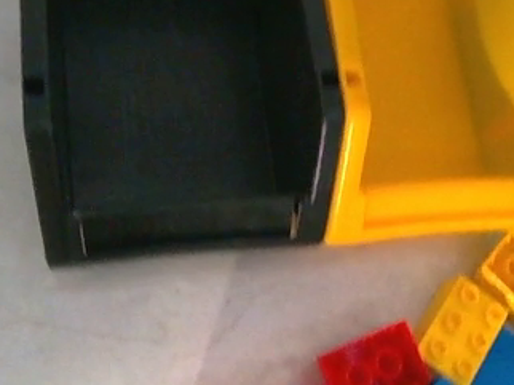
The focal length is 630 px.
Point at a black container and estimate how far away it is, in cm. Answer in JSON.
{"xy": [185, 104], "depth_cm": 31.6}
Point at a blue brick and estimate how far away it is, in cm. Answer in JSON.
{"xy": [505, 381], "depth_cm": 31.0}
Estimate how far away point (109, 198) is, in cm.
29.5
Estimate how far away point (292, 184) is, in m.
0.293
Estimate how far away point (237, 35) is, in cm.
33.2
